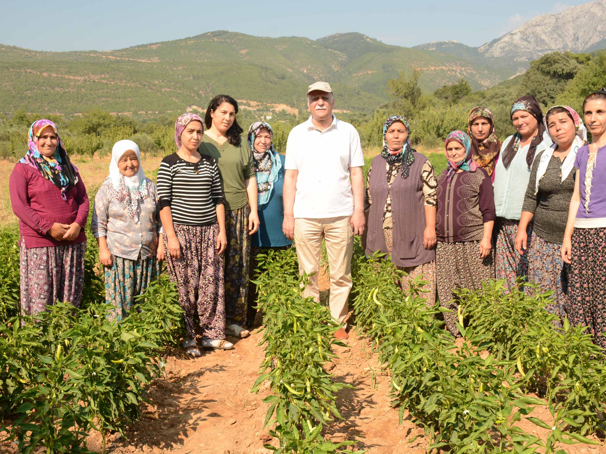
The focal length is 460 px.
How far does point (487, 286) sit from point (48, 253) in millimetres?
3067

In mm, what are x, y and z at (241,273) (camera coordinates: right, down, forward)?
(-523, 401, 3960)

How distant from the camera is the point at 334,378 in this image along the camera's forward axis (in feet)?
11.1

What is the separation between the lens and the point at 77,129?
44375 mm

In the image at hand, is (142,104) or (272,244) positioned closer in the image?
(272,244)

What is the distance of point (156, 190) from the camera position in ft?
11.8

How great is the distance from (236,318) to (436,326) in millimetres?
2123

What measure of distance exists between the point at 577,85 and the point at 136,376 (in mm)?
32458

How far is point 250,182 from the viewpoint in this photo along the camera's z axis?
395 centimetres

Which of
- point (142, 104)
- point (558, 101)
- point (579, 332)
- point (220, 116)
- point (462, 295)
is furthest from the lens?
point (142, 104)

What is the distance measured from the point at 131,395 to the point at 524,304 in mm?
2198

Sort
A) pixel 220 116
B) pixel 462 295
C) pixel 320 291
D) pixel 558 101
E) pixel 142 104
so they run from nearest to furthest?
pixel 462 295 < pixel 220 116 < pixel 320 291 < pixel 558 101 < pixel 142 104

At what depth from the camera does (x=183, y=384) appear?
325 cm

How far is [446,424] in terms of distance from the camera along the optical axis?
6.84 feet

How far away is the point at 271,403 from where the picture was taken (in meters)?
3.00

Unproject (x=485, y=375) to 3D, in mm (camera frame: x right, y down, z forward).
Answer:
(815, 663, 2075)

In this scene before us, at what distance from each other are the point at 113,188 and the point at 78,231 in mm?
404

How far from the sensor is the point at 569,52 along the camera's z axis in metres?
47.1

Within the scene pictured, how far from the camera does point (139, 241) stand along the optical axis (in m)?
3.47

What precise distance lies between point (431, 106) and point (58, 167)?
38.1 metres

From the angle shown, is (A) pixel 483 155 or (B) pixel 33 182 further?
(A) pixel 483 155

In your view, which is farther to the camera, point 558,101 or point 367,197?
point 558,101

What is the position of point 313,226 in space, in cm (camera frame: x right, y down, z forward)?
(8, -1, 366)
